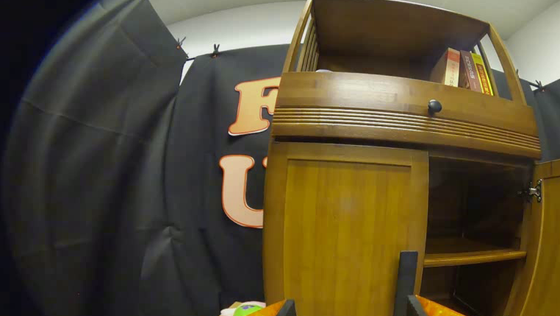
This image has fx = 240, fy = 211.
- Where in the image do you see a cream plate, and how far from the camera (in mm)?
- I don't see any cream plate in this image.
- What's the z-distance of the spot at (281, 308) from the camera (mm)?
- Depth: 126 millimeters.
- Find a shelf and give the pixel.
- (471, 255)
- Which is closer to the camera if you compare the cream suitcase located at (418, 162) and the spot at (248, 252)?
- I can't spot any cream suitcase.
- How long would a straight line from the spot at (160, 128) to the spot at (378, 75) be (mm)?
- ~956 millimeters
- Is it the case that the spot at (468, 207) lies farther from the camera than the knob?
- yes
